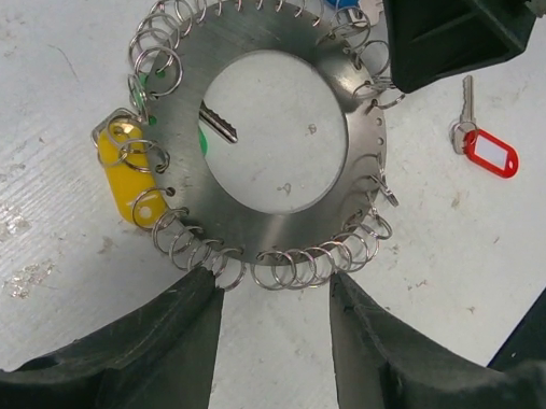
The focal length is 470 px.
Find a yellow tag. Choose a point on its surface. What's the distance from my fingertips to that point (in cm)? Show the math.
Where the fingertips would meet: pixel (270, 278), depth ≈ 14.9 cm
Yellow tag: pixel (129, 182), depth ≈ 21.8 cm
Forward = object depth − fingertip depth = 21.8 − 14.9 = 6.9 cm
Right of the fingertips ≈ -6.8 cm
Down from the fingertips ≈ -3.7 cm
Distance = √(forward² + right² + down²) = √(6.9² + (-6.8)² + (-3.7)²) = 10.4 cm
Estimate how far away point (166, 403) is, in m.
0.089
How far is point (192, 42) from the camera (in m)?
0.233
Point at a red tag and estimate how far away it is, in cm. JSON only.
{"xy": [490, 154], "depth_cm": 30.8}
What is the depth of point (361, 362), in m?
0.081
